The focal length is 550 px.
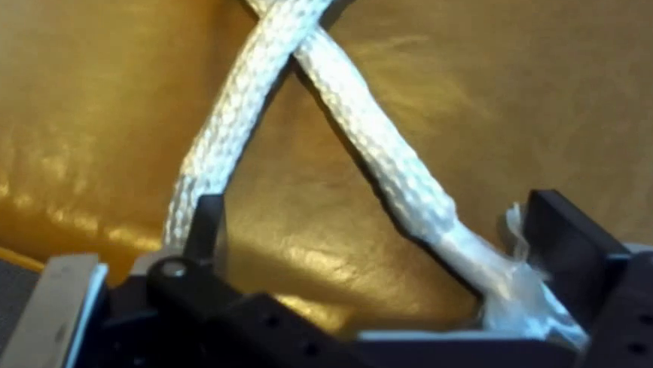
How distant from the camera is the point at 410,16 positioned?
183mm

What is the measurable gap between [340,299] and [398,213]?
0.03 meters

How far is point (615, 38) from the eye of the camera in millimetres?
186

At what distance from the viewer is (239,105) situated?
0.17 m

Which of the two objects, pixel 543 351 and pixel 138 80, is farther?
pixel 138 80

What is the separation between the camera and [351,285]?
18.1 cm

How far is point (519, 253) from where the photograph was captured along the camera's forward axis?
18.1 cm

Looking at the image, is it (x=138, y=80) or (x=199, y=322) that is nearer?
(x=199, y=322)

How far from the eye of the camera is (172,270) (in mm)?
113

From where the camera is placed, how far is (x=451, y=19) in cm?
18.4

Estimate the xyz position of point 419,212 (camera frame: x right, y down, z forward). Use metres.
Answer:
(0.028, 0.009, 0.174)

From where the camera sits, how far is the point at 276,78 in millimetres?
180

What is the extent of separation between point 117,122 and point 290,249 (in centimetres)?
7.1

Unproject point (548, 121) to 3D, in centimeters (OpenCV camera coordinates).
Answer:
(7.2, -2.1, 18.5)

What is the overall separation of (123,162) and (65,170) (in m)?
0.02

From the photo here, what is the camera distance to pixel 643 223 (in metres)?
0.19

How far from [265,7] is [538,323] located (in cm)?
12.8

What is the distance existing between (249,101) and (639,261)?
107 mm

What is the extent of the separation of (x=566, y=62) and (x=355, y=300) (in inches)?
4.07

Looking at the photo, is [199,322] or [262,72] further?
[262,72]

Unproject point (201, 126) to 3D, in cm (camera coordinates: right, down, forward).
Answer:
(-4.2, -1.9, 18.0)
